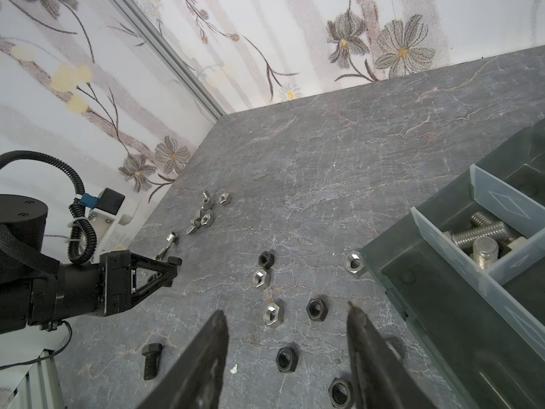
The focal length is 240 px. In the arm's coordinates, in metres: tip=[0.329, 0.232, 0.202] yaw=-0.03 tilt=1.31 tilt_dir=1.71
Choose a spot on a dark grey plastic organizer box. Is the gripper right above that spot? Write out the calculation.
Dark grey plastic organizer box: pixel (417, 287)
Spot straight below the gripper: (399, 391)
Error right in the picture ≈ 0.042 m
Error up in the picture ≈ 0.074 m
Picture right, in the arm's axes = (cos(yaw), sin(yaw)) = (cos(-0.03), sin(-0.03)) = (1.000, -0.030)
Picture up, in the arm's axes = (-sin(yaw), cos(yaw)) = (0.030, 1.000)
Move = error right × picture right + error up × picture up = 0.042 × (1.000, -0.030) + 0.074 × (0.030, 1.000) = (0.044, 0.073) m
Target = tip + move = (0.329, 0.232) + (0.044, 0.073) = (0.373, 0.305) m
Length of the move = √(0.044² + 0.073²) = 0.085 m
Lined up (within 0.02 m)? 0.085 ≥ 0.02, so no
